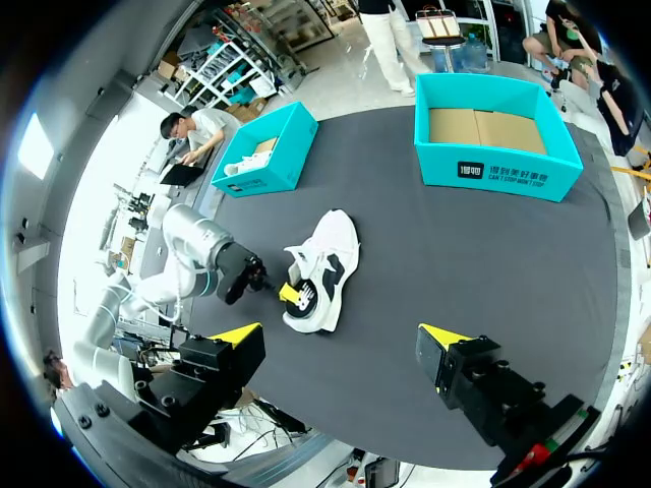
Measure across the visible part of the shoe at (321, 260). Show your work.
Physical size ~ 26.3 cm
Endpoints: (319, 330), (323, 216)
Size in the image = sqrt((323 - 319)**2 + (330 - 216)**2) = 114 px
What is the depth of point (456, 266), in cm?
38.8
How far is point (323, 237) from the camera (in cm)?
48.0
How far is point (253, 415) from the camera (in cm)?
131.6
